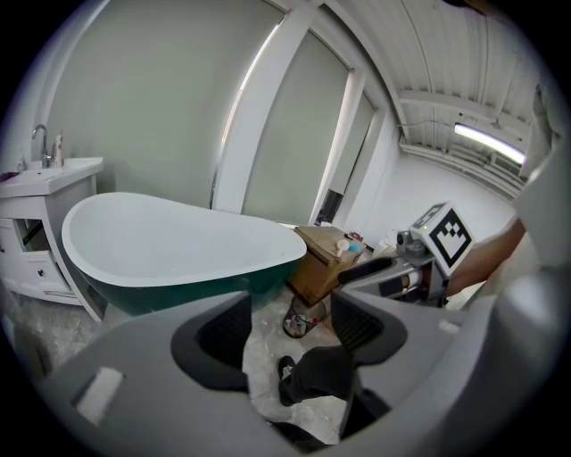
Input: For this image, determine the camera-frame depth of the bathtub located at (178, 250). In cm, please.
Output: 72.0
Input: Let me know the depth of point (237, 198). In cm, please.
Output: 97.4
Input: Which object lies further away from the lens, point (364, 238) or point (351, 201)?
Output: point (364, 238)
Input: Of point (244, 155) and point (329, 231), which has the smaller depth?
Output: point (244, 155)
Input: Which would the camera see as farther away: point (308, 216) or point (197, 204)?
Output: point (308, 216)
